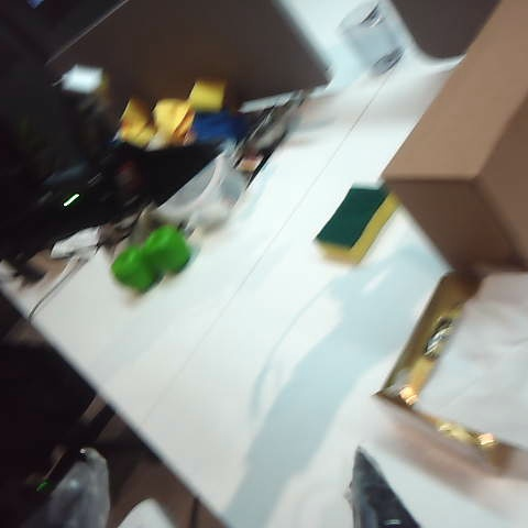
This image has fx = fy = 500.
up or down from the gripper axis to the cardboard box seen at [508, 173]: Down.
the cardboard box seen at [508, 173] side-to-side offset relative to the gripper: Right by 16.2 centimetres.
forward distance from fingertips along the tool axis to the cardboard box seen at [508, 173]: 27.0 centimetres.
